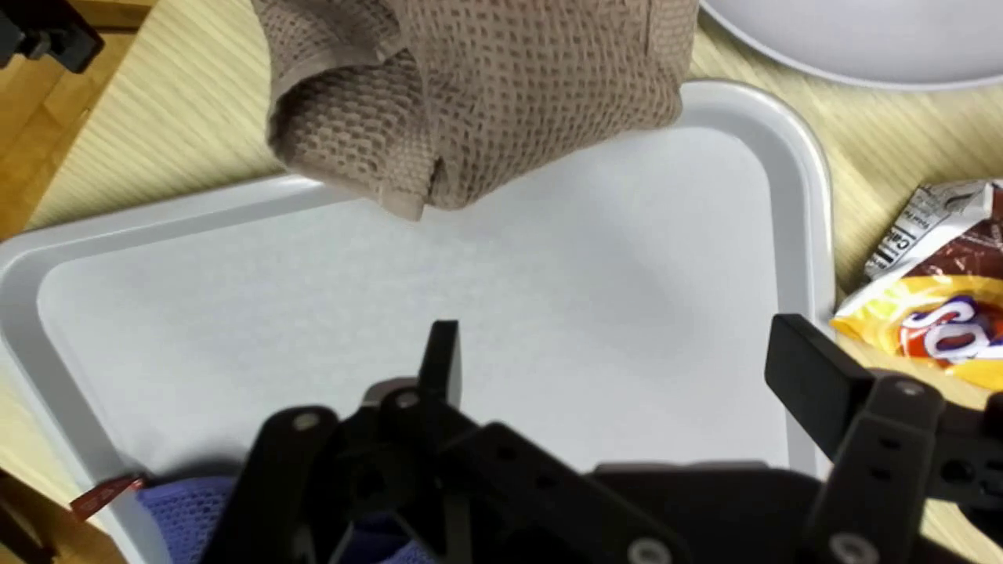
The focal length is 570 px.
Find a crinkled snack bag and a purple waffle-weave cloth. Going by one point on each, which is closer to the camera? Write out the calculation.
Crinkled snack bag: pixel (925, 312), depth ≈ 24.4 cm
Purple waffle-weave cloth: pixel (186, 502), depth ≈ 31.4 cm
Compare the depths: 24.4 < 31.4
Closer to the camera: crinkled snack bag
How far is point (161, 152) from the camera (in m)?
0.268
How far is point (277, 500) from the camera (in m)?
0.085
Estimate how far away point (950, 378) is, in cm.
28.4
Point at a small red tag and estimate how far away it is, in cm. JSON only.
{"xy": [85, 506], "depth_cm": 31.7}
